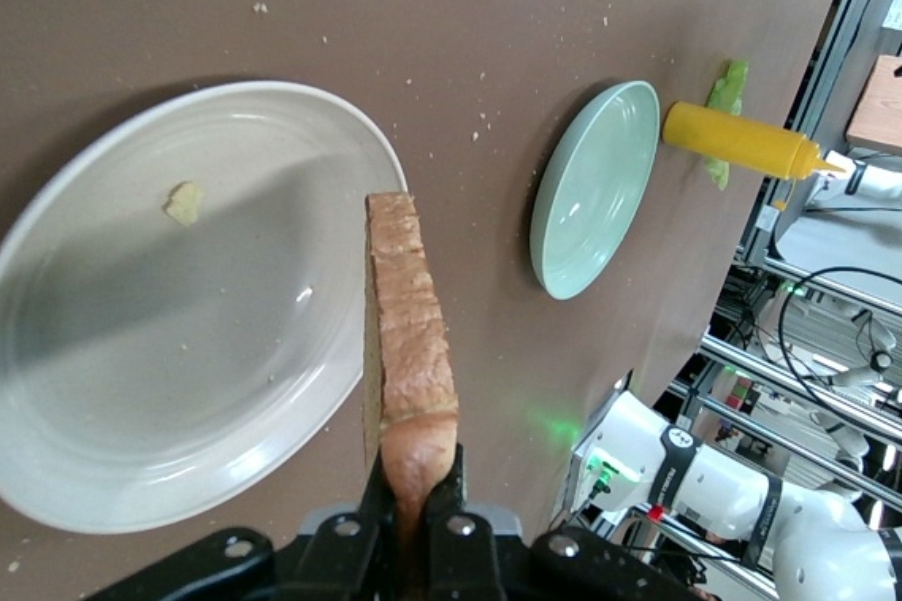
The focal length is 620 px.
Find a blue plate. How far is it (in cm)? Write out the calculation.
Position in the image: (595, 183)
Edge pixels: (549, 291), (636, 81)
Size in pixels = √((636 − 549)² + (291 − 81)²) = 227 px
Actual size ≈ 19.4 cm
Distance from the camera = focal length × actual size / size in pixels = 620 × 19.4 / 227 = 53.0 cm
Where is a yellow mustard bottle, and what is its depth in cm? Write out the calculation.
Position in the image: (780, 153)
Edge pixels: (745, 167), (757, 123)
Size in pixels = √((757 − 745)² + (167 − 123)²) = 46 px
Actual size ≈ 4.7 cm
Distance from the camera = focal length × actual size / size in pixels = 620 × 4.7 / 46 = 63.3 cm
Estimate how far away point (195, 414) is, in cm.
27.6
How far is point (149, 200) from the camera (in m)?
0.22
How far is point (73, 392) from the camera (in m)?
0.22
